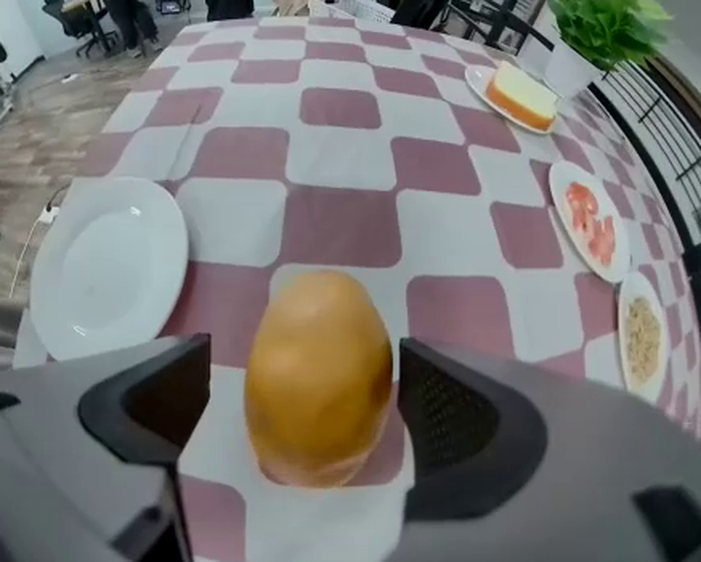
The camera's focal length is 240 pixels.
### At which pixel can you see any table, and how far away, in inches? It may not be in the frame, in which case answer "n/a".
<339, 108>, 8.3 inches

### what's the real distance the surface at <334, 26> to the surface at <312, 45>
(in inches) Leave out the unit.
4.1

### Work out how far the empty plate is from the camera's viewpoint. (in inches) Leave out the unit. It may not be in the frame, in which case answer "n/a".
4.9

